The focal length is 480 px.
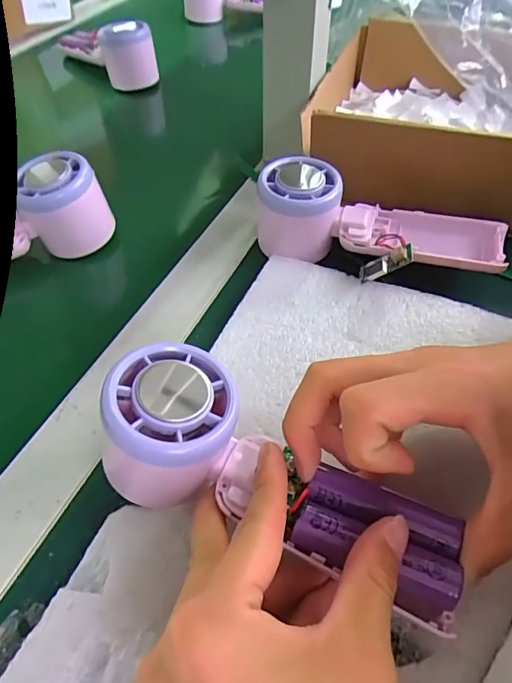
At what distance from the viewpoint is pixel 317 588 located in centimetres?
19.4

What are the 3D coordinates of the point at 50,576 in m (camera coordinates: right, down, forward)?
(-0.092, 0.105, 0.214)

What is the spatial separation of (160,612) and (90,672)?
3.2cm

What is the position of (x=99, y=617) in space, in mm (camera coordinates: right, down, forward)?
(-63, 112, 193)

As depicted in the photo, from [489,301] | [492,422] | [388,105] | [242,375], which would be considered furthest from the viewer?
[388,105]

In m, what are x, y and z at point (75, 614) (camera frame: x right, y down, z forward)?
(-0.074, 0.111, 0.194)

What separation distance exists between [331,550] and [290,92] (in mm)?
342

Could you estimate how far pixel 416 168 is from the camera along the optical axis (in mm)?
345

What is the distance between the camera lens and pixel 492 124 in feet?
1.290

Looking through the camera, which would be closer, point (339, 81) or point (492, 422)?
point (492, 422)

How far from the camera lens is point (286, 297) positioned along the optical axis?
1.010ft

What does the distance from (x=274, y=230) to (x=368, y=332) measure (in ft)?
0.367

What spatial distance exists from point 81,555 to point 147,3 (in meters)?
0.715

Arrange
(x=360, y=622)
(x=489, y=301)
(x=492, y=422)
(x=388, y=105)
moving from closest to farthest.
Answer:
(x=360, y=622) < (x=492, y=422) < (x=489, y=301) < (x=388, y=105)

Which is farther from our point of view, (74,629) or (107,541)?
(107,541)

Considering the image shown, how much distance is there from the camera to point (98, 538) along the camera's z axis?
0.217 metres

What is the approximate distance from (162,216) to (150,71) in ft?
1.536

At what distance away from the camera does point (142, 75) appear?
0.534m

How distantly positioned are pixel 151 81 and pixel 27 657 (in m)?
0.547

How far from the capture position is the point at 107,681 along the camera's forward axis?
0.598 ft

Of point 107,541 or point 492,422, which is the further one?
point 107,541

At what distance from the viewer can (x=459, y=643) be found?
0.625 feet

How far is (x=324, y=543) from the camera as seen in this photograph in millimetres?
189
